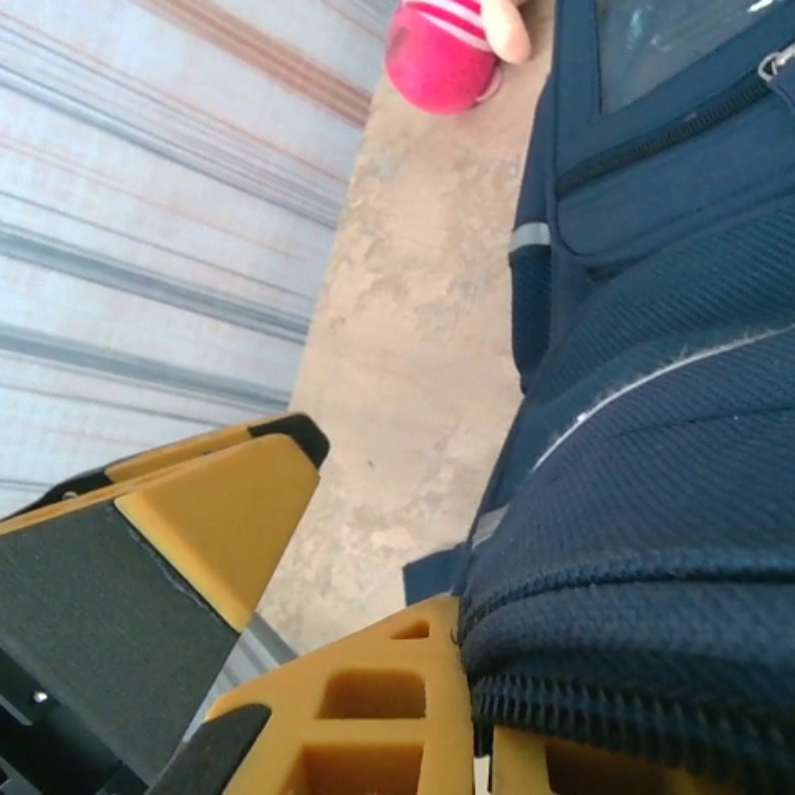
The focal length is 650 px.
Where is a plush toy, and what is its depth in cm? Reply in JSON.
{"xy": [448, 45], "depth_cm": 39.7}
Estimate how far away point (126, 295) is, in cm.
53.2
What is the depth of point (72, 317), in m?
0.510
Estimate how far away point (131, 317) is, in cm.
53.7
